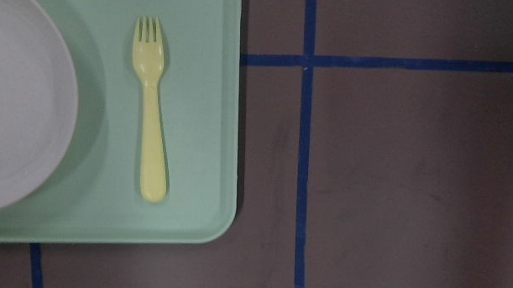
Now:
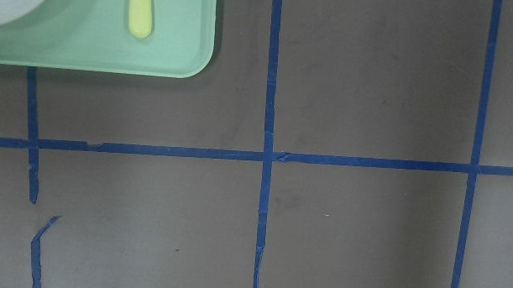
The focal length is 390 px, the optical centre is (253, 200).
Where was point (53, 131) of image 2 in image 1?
out of view
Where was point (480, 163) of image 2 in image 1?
out of view
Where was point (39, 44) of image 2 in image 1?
[42, 213]
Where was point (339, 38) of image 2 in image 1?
[374, 183]
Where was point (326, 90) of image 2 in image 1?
[361, 238]
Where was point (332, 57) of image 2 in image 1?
[366, 203]
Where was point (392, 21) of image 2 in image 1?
[432, 160]
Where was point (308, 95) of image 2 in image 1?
[341, 245]
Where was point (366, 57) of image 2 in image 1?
[404, 201]
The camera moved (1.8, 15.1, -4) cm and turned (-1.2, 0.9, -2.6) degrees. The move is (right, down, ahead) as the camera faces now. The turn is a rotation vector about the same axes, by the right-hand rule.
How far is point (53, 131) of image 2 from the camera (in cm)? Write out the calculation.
Match in image 1: out of view, so can't triangulate
Depth ≈ 40.2 cm
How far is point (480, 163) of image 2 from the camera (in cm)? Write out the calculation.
Match in image 1: out of view, so can't triangulate
Depth ≈ 44.4 cm
